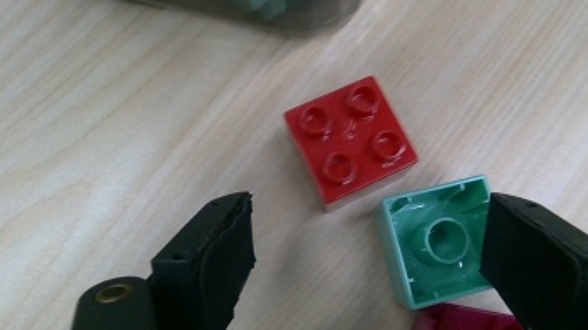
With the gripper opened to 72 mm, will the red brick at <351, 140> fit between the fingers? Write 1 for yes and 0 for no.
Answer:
1
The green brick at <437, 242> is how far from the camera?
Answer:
101 mm
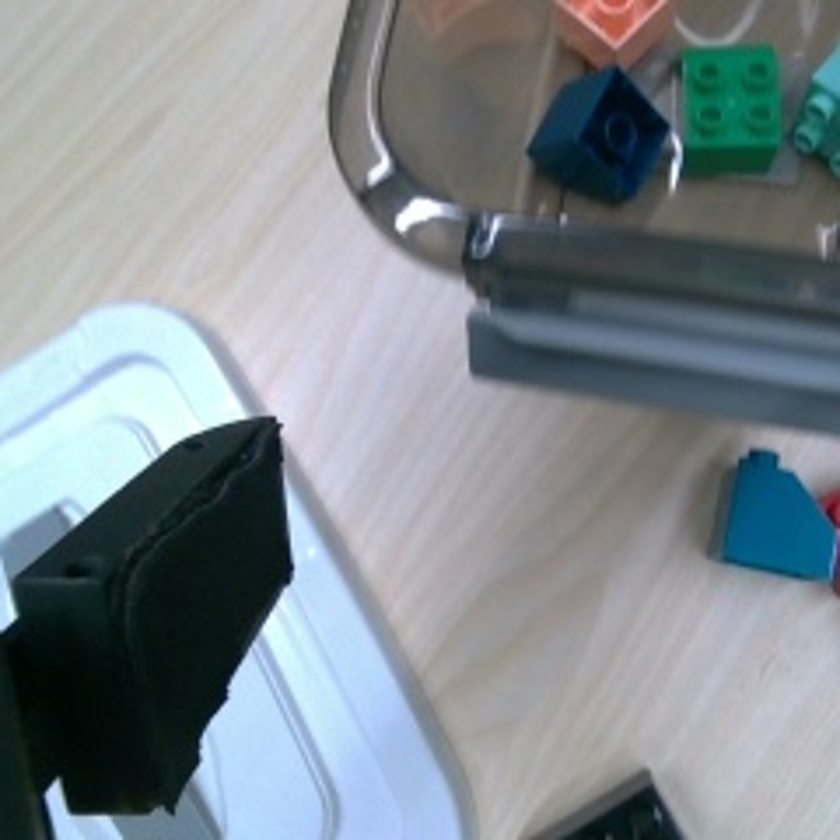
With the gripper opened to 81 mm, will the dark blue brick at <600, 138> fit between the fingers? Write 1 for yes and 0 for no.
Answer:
1
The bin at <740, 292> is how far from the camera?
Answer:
134 mm
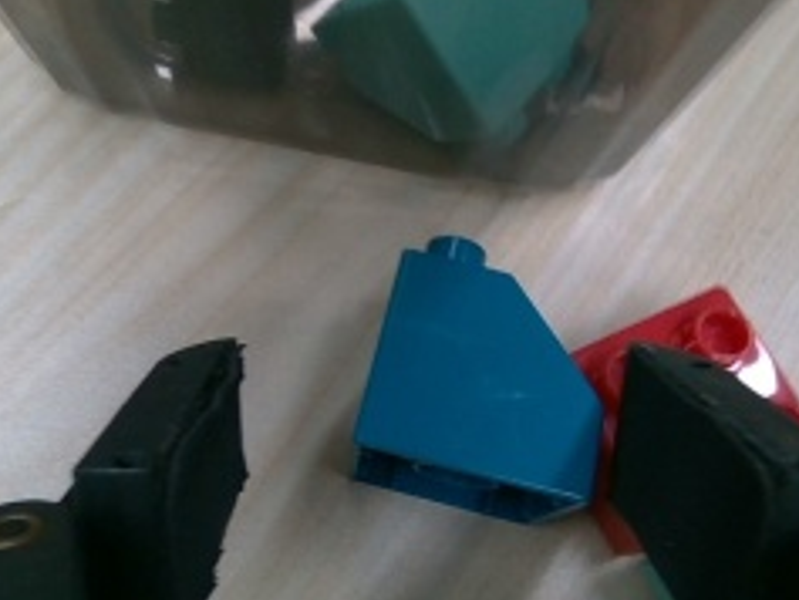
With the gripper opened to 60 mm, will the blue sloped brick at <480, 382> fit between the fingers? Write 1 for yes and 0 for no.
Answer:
1
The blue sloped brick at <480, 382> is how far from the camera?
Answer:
98 mm
